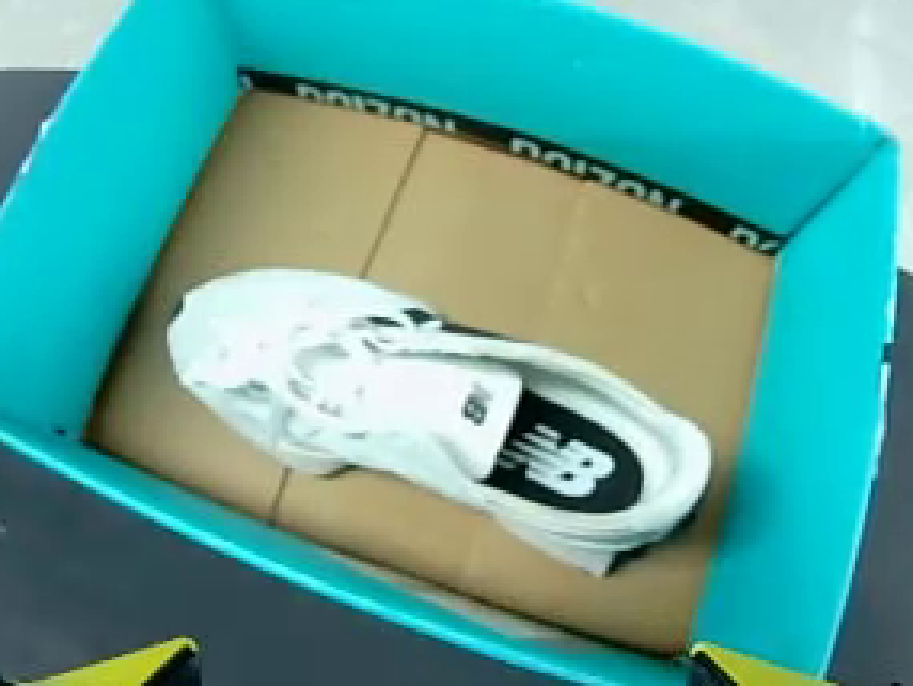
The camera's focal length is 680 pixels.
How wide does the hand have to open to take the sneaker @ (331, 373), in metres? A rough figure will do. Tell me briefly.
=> 0.07 m, roughly.
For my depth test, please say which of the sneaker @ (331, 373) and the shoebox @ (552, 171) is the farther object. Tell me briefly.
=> The shoebox, by depth.
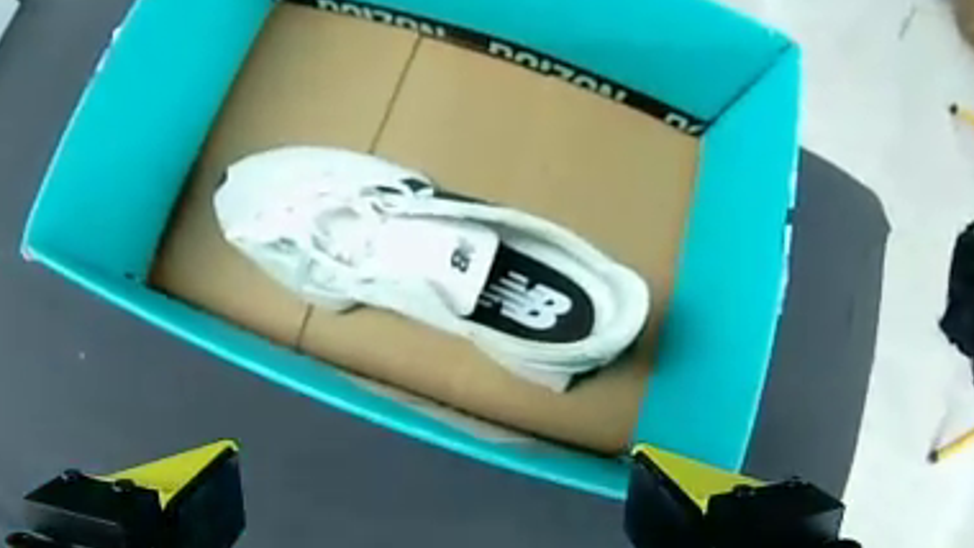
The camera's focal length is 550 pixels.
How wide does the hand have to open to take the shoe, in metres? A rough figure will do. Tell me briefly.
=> 0.07 m, roughly.
